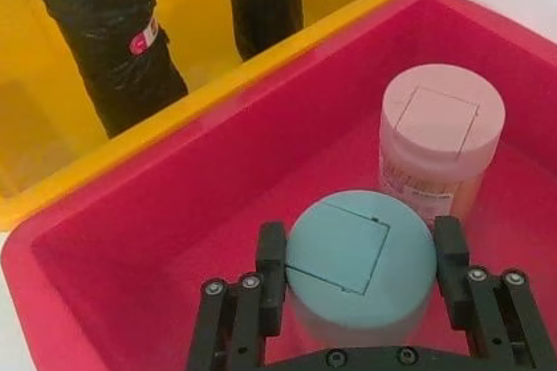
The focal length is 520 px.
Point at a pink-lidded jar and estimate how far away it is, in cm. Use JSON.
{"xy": [442, 110], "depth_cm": 20.8}
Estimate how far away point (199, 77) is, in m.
0.340
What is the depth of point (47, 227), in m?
0.187
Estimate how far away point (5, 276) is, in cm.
17.4
